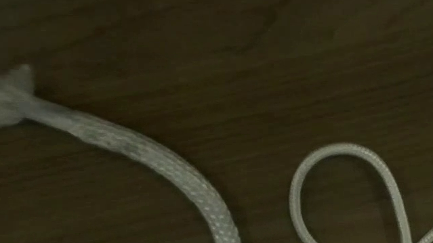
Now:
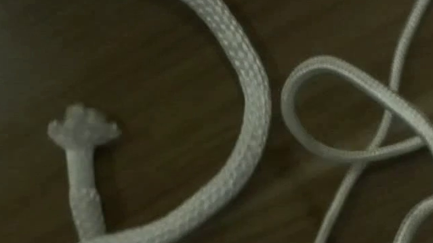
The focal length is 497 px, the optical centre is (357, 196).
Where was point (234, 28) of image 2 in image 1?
[232, 236]
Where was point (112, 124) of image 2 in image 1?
out of view
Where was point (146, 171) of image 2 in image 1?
out of view
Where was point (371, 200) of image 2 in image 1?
out of view
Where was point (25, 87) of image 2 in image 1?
[18, 224]
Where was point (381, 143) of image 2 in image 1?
out of view
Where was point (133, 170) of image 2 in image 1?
out of view
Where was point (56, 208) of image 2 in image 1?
out of view
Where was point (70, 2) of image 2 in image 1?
[85, 165]
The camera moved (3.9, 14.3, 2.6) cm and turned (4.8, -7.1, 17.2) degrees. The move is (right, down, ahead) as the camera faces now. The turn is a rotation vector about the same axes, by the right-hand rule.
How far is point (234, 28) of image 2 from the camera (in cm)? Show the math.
In image 1: (232, 236)
Lens distortion: small
Without the rotation = (232, 236) rotated by (-4.8, 7.1, -17.2) degrees = (317, 302)
Parallax in y = 302 − 28 = 274 px
Pixels from centre = 302 − 196 = 106 px
Depth = (focal length × move down − pixels from centre × move ahead) ÷ parallax = (497 × 14.3 − 106 × 2.6) ÷ 274 = (7107.1 − 275.6) ÷ 274 = 6831.5 ÷ 274 = 24.9 cm
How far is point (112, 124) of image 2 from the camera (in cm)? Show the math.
In image 1: out of view, so can't triangulate
Depth ≈ 26.0 cm
